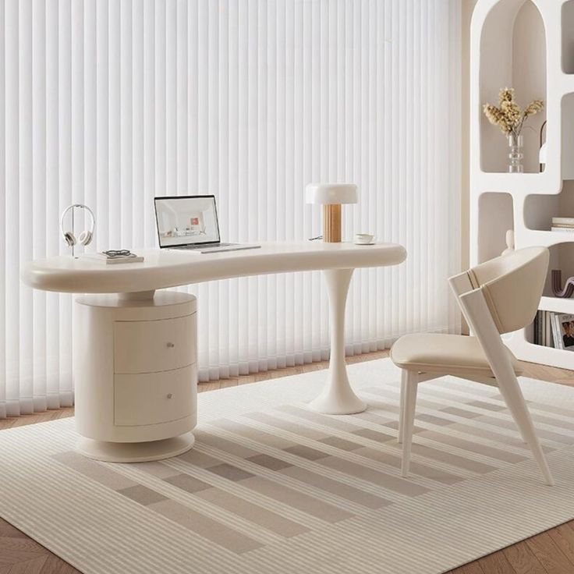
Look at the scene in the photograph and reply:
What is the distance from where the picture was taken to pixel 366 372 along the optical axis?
4590mm

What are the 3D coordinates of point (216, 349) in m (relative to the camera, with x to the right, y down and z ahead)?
(-0.35, 0.31, 4.51)

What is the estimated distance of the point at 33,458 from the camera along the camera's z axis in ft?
10.5

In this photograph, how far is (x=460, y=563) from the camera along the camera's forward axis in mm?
2316

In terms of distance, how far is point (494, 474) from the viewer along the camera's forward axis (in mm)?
2994

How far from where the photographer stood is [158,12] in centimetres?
414

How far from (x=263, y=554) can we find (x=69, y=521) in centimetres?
61

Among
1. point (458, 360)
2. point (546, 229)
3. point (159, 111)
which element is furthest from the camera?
point (546, 229)

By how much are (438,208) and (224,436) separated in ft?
8.46

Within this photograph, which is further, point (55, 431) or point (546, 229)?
point (546, 229)

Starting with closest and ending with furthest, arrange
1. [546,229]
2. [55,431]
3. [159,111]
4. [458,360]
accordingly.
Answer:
1. [458,360]
2. [55,431]
3. [159,111]
4. [546,229]

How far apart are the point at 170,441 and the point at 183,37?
196 cm

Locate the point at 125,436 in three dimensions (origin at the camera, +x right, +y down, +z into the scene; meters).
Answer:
(-0.55, 0.51, 3.08)

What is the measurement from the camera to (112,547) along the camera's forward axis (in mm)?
2414

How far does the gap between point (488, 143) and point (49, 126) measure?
2.54 metres

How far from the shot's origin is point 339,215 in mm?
3730

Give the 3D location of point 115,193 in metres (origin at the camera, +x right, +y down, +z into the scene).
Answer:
(-0.77, -0.42, 4.05)

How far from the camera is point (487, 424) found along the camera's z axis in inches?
141

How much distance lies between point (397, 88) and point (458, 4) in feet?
2.37

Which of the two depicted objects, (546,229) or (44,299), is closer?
(44,299)

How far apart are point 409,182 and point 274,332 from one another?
1.30m

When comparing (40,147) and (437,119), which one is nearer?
(40,147)

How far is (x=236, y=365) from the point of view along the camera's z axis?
15.0ft
